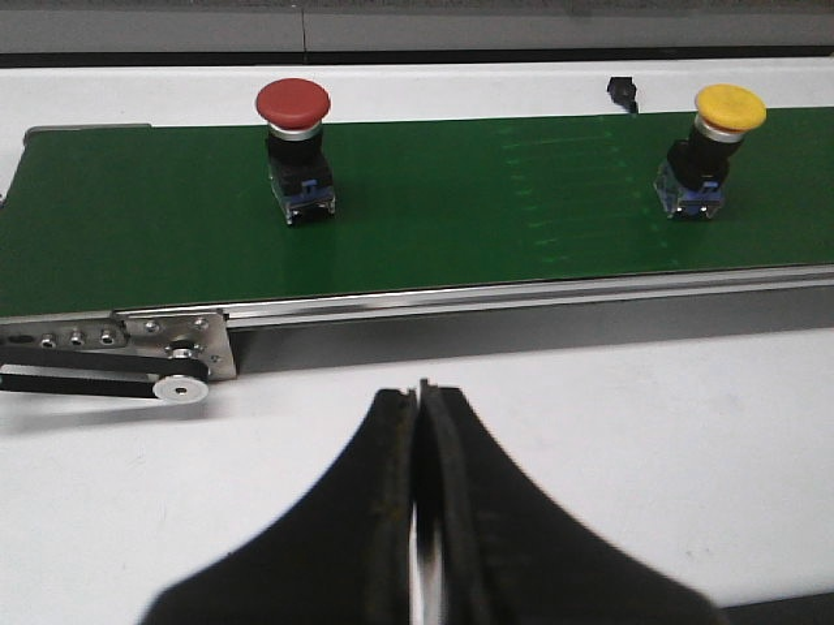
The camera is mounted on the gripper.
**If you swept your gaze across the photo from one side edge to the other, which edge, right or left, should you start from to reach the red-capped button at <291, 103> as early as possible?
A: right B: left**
B

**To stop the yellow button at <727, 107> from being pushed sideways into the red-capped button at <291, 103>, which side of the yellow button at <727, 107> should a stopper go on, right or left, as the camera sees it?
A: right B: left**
B

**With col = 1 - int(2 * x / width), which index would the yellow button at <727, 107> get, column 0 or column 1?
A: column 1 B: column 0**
B

